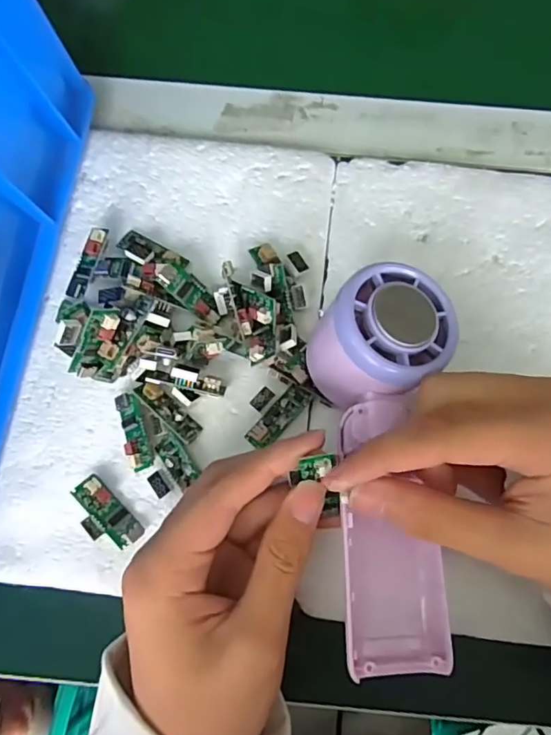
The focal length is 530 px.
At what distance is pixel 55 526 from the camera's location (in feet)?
0.903

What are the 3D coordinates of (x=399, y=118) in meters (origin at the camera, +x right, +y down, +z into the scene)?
(0.075, -0.149, 0.315)

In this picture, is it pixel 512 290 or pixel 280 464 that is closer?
pixel 280 464

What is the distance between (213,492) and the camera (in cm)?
21.0

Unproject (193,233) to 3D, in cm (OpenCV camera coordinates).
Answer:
(-4.5, -7.5, 29.9)

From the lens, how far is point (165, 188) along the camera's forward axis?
305 millimetres

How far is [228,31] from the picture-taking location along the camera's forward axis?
824mm

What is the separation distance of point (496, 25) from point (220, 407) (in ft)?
2.379

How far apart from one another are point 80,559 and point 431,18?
823mm

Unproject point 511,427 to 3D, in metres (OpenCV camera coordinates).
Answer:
(0.084, 0.022, 0.184)

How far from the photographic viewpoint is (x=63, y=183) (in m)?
0.301

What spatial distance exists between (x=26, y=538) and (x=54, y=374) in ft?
0.278

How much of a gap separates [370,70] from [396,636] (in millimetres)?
829

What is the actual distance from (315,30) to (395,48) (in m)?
0.125

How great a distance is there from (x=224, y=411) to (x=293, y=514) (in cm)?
8.1

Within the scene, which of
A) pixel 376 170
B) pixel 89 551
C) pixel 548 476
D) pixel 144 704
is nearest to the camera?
pixel 548 476

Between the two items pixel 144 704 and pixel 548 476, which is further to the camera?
pixel 144 704

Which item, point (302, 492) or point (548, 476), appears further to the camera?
point (302, 492)

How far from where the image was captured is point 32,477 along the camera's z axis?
0.917ft

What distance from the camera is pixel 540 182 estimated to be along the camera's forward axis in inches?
11.64

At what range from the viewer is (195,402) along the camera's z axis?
0.906 feet

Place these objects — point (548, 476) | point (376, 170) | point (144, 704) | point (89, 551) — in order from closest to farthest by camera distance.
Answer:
point (548, 476), point (144, 704), point (89, 551), point (376, 170)

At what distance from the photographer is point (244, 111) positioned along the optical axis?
32.6 cm
